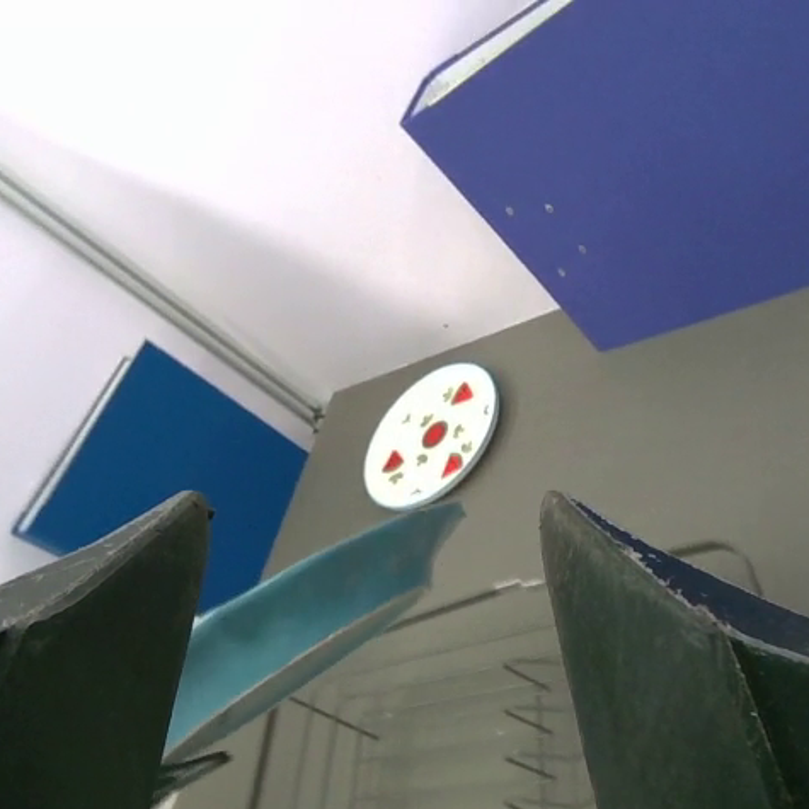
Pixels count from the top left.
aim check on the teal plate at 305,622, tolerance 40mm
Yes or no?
no

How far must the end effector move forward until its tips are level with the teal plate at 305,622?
0.6in

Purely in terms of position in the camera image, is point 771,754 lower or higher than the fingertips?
lower

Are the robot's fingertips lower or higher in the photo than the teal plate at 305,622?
higher

